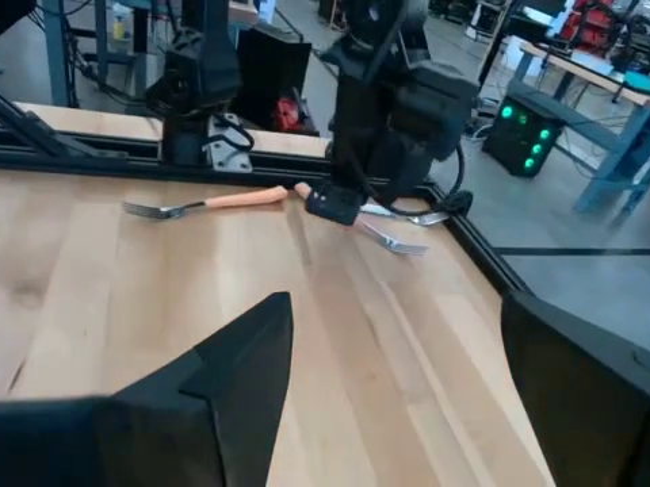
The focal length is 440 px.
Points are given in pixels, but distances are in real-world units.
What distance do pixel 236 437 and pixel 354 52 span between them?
39.0 centimetres

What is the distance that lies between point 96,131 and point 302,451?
524 mm

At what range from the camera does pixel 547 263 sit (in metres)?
2.443

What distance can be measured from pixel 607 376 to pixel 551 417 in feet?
0.067

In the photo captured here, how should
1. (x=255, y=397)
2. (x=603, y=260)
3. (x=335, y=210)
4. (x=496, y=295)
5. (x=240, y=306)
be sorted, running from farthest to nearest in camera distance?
(x=603, y=260), (x=496, y=295), (x=335, y=210), (x=240, y=306), (x=255, y=397)

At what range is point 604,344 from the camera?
0.074 metres

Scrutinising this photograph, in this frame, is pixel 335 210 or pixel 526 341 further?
pixel 335 210

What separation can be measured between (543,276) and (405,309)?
2.146 meters

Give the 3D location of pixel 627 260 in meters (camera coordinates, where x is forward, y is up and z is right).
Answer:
(2.697, -0.109, 1.942)

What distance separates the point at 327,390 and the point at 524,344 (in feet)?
0.965

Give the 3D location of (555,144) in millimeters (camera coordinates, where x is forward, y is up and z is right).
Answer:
(3213, 751, 1746)

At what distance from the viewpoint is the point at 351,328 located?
429mm

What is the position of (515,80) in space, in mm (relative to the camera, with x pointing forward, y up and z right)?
(3485, 1330, 1553)

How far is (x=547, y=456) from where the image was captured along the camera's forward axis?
0.084 metres

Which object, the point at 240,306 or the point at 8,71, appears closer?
the point at 240,306

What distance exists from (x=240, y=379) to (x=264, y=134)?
2.329 feet

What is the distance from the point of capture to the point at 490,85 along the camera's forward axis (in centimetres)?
415.8

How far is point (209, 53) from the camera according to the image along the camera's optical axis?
0.490m

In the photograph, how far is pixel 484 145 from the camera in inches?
141.48

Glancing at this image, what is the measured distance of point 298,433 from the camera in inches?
12.91

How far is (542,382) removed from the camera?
8.4 centimetres

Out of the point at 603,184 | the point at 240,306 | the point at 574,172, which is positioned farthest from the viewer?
the point at 574,172

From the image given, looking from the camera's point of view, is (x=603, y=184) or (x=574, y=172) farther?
(x=574, y=172)
